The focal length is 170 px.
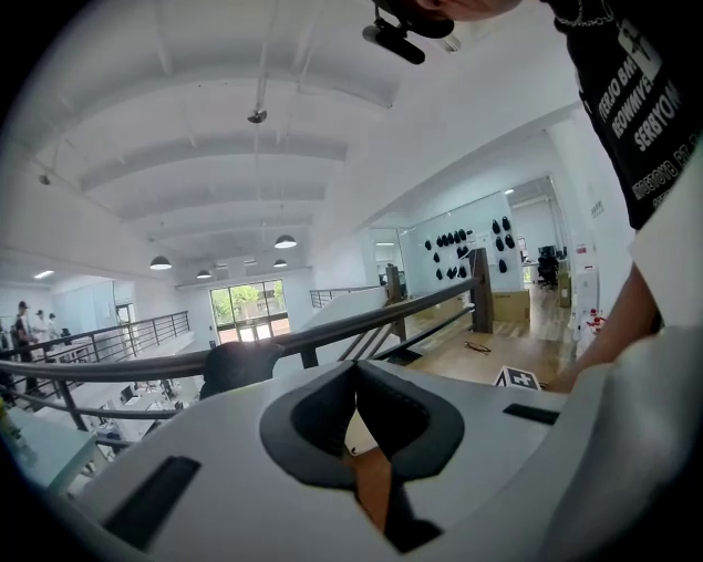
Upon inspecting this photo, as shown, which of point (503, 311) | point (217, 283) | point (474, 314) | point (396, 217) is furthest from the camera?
point (217, 283)

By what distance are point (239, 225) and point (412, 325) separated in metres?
5.297

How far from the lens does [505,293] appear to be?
2297 mm

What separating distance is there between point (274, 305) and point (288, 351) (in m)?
5.658

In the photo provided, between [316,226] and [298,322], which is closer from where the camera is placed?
[316,226]

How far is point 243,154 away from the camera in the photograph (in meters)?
2.122

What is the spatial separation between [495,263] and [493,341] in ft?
9.030

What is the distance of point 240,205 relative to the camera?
361.2 cm

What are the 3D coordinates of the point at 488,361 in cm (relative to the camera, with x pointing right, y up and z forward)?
(59.5, -35.1, 56.5)

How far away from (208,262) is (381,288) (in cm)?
600.9

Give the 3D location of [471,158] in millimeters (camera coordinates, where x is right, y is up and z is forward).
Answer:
(1183, 1213, 1219)

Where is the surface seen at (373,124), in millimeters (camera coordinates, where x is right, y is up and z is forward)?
(352, 2502, 2068)

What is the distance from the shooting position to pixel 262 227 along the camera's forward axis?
4631mm

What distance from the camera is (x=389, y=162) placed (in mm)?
2043

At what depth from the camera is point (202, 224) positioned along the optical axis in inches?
145.07

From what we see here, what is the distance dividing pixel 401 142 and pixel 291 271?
509.4 cm

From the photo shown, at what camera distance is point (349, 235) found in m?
3.758

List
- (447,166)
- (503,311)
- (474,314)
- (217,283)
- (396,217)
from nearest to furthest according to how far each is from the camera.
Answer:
(474,314) → (447,166) → (503,311) → (396,217) → (217,283)

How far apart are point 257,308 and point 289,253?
222.8 centimetres

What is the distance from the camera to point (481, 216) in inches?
103.00

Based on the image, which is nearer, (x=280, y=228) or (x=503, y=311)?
(x=503, y=311)

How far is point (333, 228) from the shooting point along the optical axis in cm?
403.2

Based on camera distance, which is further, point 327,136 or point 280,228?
point 280,228
